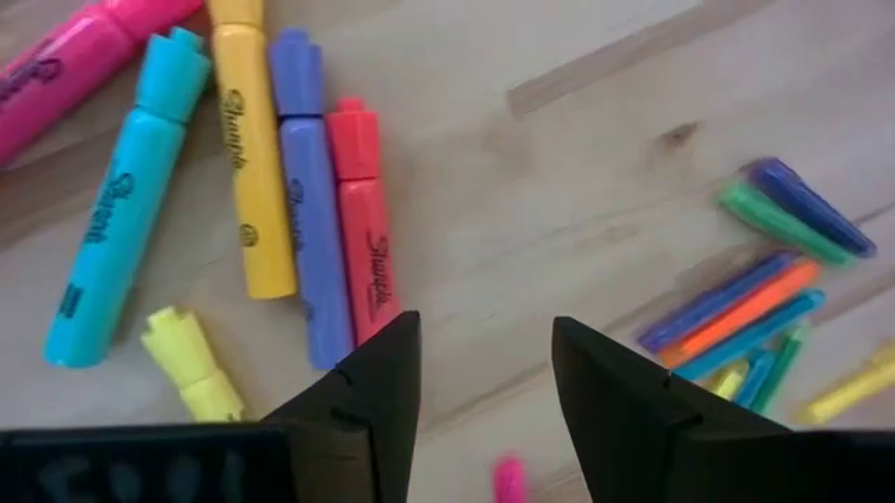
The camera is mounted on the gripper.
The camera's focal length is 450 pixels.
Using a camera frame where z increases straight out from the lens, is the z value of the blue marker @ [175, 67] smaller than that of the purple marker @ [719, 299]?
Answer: Yes
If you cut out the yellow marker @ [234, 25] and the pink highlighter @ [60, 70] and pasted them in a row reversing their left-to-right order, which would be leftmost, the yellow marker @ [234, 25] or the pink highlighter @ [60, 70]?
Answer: The yellow marker
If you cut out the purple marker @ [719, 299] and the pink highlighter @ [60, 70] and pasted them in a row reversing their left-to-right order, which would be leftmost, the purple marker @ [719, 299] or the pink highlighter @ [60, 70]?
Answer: The purple marker
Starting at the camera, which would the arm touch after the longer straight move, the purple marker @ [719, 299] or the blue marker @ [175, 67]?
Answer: The purple marker
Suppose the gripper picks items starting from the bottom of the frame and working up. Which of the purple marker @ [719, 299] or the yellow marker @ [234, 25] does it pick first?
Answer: The purple marker
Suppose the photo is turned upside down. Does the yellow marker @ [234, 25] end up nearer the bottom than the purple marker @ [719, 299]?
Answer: Yes
